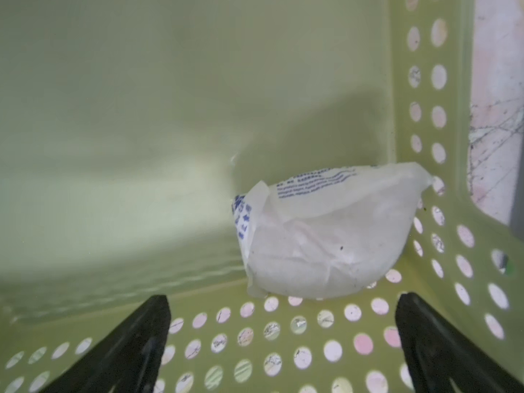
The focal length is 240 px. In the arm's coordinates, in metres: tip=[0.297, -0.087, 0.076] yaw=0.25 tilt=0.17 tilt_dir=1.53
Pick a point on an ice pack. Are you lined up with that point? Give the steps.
Ice pack: at (328, 237)
Spot straight below the gripper: (280, 259)
Error right in the image: about 0.023 m
Error up in the image: about 0.013 m
Image right, in the arm's axes = (cos(yaw), sin(yaw)) = (cos(0.25), sin(0.25)) = (0.969, 0.247)
Image up, in the arm's axes = (-sin(yaw), cos(yaw)) = (-0.247, 0.969)
Move = error right * image right + error up * image up = 0.023 * (0.969, 0.247) + 0.013 * (-0.247, 0.969) = (0.019, 0.018) m
Goal = tip + move = (0.297, -0.087) + (0.019, 0.018) = (0.316, -0.069) m
Distance to move = sqrt(0.019^2 + 0.018^2) = 0.026 m
Lined up (within 0.02 m)? 0.026 >= 0.02, so no
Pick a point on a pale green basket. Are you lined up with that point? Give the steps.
Pale green basket: at (425, 116)
Spot straight below the gripper: (280, 259)
Error right in the image: about 0.065 m
Error up in the image: about 0.065 m
Image right, in the arm's axes = (cos(yaw), sin(yaw)) = (cos(0.25), sin(0.25)) = (0.969, 0.247)
Image up, in the arm's axes = (-sin(yaw), cos(yaw)) = (-0.247, 0.969)
Move = error right * image right + error up * image up = 0.065 * (0.969, 0.247) + 0.065 * (-0.247, 0.969) = (0.047, 0.079) m
Goal = tip + move = (0.297, -0.087) + (0.047, 0.079) = (0.344, -0.008) m
Distance to move = sqrt(0.047^2 + 0.079^2) = 0.092 m
Lined up (within 0.02 m)? 0.092 >= 0.02, so no
